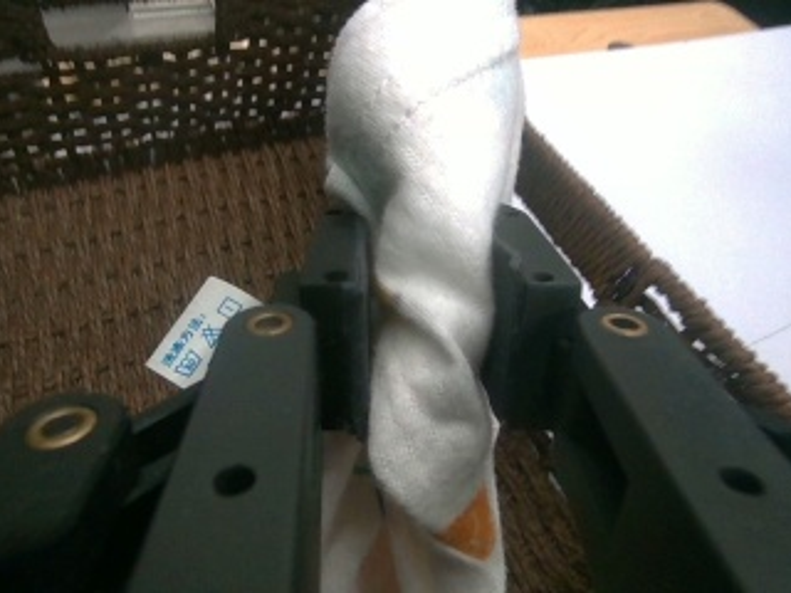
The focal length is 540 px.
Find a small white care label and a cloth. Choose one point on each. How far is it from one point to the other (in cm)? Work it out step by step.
Small white care label: at (181, 354), depth: about 25.2 cm
Cloth: at (426, 80), depth: about 8.9 cm
Difference across the image: about 11.9 cm
Depth difference = 25.2 - 8.9 = 16.3 cm
Straight-line distance = sqrt(difference across the image^2 + depth difference^2) = sqrt(11.9^2 + 16.3^2) = 20.2 cm
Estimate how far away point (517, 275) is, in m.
0.084
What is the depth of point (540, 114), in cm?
43.1
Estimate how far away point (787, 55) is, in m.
0.596
